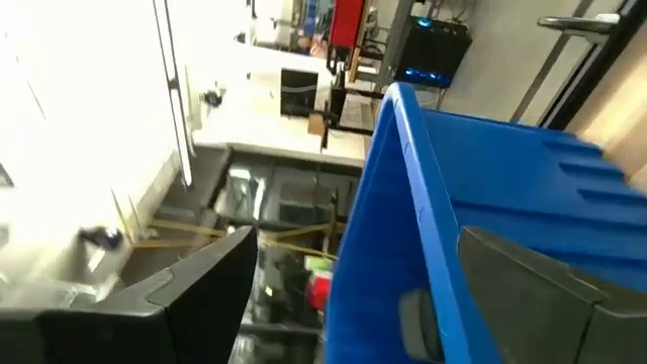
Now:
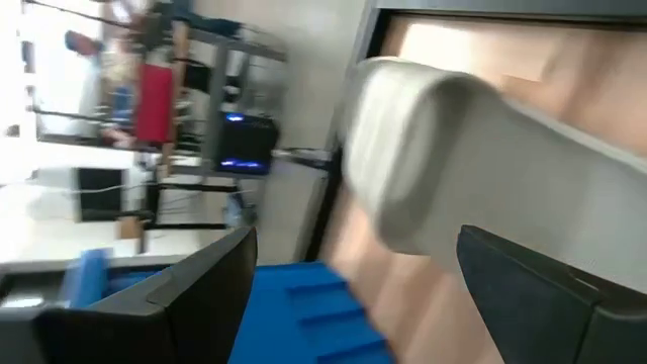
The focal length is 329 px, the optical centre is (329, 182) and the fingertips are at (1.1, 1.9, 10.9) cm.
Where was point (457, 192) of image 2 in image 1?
out of view
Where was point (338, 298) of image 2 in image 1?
[593, 160]
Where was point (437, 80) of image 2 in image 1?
out of view
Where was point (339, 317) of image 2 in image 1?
[594, 173]
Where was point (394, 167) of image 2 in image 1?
out of view
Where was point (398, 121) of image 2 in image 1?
out of view
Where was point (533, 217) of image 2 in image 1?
out of view
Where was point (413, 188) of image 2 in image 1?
out of view
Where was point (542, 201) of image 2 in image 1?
out of view
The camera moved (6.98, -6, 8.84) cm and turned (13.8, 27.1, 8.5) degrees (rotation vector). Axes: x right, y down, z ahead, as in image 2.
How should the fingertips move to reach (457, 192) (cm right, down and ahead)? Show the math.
In image 1: out of view, so can't triangulate
Depth ≈ 18.6 cm
Right of the camera = (x − centre x) × depth ÷ focal length = (457 − 329) × 18.6 ÷ 329 = 7.2 cm
Down from the camera = (y − centre y) × depth ÷ focal length = (192 − 182) × 18.6 ÷ 329 = 0.6 cm
Offset = (right, down, depth) − fingertips = (7.2, 0.6, 18.6) − (1.1, 1.9, 10.9) = (6.1, -1.3, 7.7) cm
Between the fingers? no
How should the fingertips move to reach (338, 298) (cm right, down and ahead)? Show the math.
In image 1: (593, 160)
Lens distortion: small
Corrected for the turn = (593, 160) rotated by (-13.8, -27.1, -8.5) degrees = (398, 216)
Shift in y = 216 − 298 = -82 px
Pixels from centre = 216 − 182 = 34 px
Depth = (focal length × move down − pixels from centre × move ahead) ÷ shift = (329 × (-6) − 34 × 8.84) ÷ (-82) = (-1974 − 300.56) ÷ (-82) = -2274.56 ÷ (-82) = 27.7 cm
Right of the camera = (x − centre x) × depth ÷ focal length = (338 − 329) × 27.7 ÷ 329 = 0.8 cm
Down from the camera = (y − centre y) × depth ÷ focal length = (298 − 182) × 27.7 ÷ 329 = 9.8 cm
Offset = (right, down, depth) − fingertips = (0.8, 9.8, 27.7) − (1.1, 1.9, 10.9) = (-0.3, 7.9, 16.8) cm
Between the fingers? no
